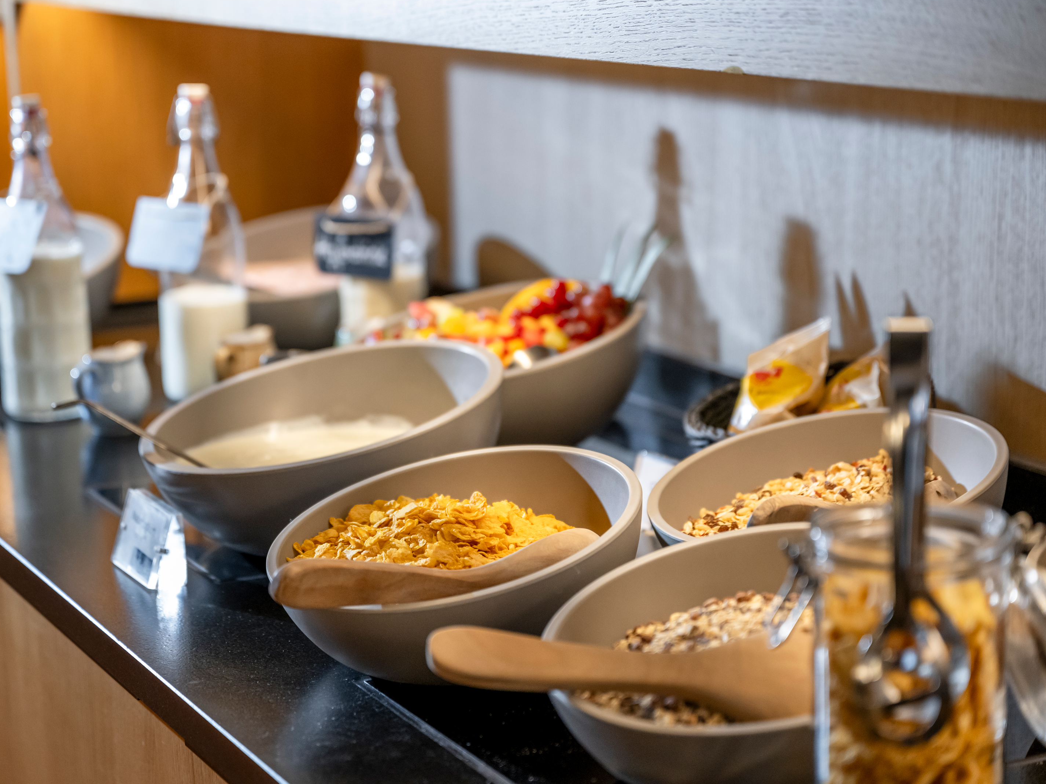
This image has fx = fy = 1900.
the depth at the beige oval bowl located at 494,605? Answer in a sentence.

The photo places the beige oval bowl located at 494,605 at a depth of 1.15 meters.

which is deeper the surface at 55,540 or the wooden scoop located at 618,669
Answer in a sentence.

Of the surface at 55,540 and the wooden scoop located at 618,669, the one with the larger depth is the surface at 55,540.

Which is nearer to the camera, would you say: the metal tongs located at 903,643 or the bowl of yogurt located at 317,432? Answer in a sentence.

When the metal tongs located at 903,643 and the bowl of yogurt located at 317,432 are compared by distance to the camera, the closer is the metal tongs.

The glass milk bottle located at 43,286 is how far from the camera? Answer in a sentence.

The glass milk bottle located at 43,286 is at a depth of 1.79 meters.

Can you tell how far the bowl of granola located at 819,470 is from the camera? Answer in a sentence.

The bowl of granola located at 819,470 is at a depth of 1.39 meters.

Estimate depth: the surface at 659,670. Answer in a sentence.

Relative to the camera, the surface at 659,670 sits at a depth of 1.03 meters.

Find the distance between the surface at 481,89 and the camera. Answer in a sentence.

The photo places the surface at 481,89 at a depth of 2.13 meters.

